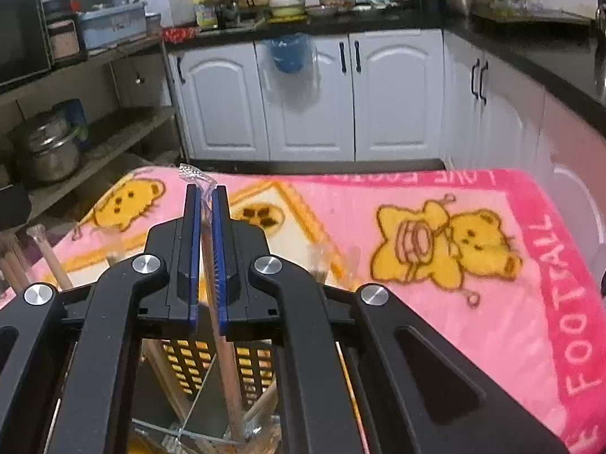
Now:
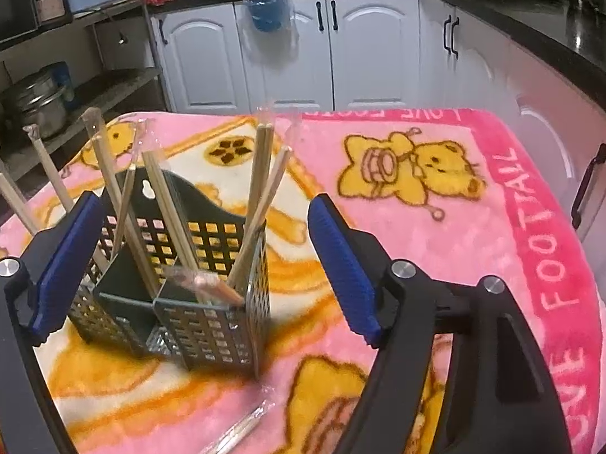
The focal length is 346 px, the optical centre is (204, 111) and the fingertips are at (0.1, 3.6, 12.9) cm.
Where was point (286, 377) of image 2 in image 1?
out of view
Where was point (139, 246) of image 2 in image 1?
[162, 365]
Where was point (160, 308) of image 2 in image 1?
[185, 438]
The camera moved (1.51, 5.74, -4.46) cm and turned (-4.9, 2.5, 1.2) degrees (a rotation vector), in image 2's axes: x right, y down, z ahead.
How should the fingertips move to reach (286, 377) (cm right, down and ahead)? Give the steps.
In image 1: out of view, so can't triangulate
Depth by eye ≈ 20.9 cm
Right of the camera ≈ 6.5 cm
Down from the camera ≈ 21.3 cm
From the fingertips = (right, down, depth) − fingertips = (6.5, 21.3, 20.9) − (0.1, 3.6, 12.9) = (6.4, 17.7, 8.0) cm
Between the fingers? no
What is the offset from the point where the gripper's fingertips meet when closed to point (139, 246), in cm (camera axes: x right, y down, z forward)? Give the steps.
In image 1: (162, 365)
Lens distortion: too large to triangulate
Depth by eye ≈ 25.9 cm
Right of the camera ≈ -5.3 cm
Down from the camera ≈ 10.8 cm
From the fingertips = (right, down, depth) − fingertips = (-5.3, 10.8, 25.9) − (0.1, 3.6, 12.9) = (-5.4, 7.2, 13.0) cm
Between the fingers? no
